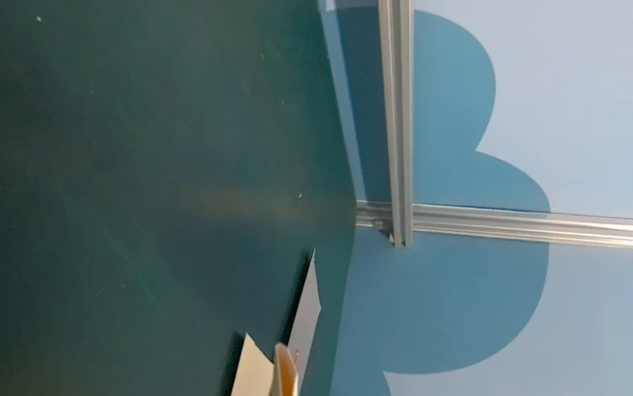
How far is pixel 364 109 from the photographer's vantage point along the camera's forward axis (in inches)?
24.66

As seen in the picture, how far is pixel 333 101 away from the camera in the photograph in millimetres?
584

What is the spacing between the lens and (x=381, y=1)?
42.7 centimetres

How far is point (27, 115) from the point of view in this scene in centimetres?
14.5

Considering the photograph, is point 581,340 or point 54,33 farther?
point 581,340

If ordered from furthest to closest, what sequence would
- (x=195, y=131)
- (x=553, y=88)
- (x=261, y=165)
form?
(x=553, y=88) → (x=261, y=165) → (x=195, y=131)

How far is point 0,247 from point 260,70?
0.227m

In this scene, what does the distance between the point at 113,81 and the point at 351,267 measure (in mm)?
643

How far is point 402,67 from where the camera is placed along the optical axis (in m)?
0.487

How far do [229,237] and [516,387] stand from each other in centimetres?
56.7

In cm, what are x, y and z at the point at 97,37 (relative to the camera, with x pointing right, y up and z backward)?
(-8.3, 5.6, -17.3)

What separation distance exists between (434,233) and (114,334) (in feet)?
2.197

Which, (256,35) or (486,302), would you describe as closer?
(256,35)

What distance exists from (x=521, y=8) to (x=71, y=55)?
457mm

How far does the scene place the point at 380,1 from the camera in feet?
1.408

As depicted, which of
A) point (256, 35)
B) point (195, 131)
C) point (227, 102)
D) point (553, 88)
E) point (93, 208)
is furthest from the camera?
point (553, 88)

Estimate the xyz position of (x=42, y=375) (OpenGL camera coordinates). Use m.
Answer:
(-0.096, -0.058, -0.158)

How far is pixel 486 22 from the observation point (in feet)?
1.677

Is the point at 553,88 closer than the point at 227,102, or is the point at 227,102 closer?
the point at 227,102

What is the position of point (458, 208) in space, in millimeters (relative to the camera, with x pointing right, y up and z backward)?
(230, -19, -795)

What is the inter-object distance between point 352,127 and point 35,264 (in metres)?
0.538

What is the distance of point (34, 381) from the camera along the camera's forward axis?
0.511 feet

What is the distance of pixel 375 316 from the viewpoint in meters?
0.757
